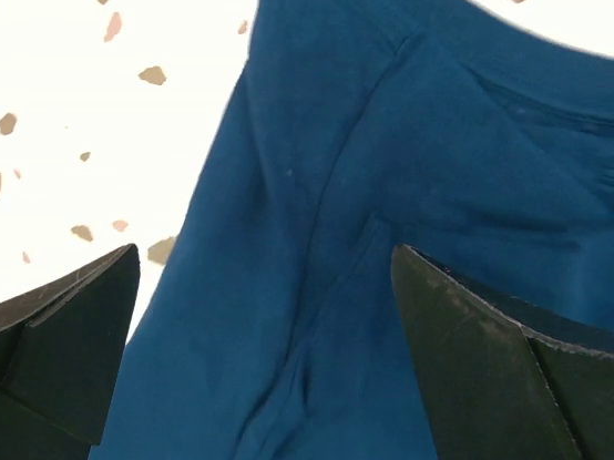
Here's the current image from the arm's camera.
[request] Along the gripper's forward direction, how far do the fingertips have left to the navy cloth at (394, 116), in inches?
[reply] 3.0 inches.
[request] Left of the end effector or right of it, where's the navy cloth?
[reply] Right.
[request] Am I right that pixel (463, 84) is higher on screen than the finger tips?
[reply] Yes.
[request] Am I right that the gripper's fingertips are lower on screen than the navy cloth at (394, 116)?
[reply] Yes.
